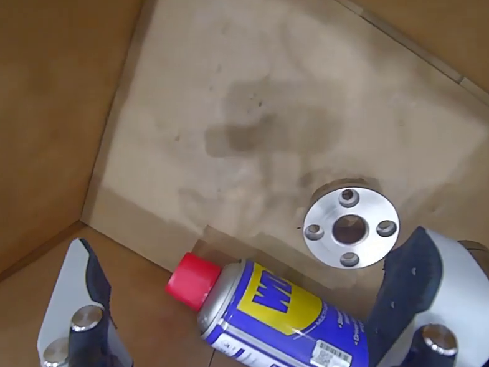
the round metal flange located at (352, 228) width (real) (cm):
6
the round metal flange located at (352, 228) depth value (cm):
20
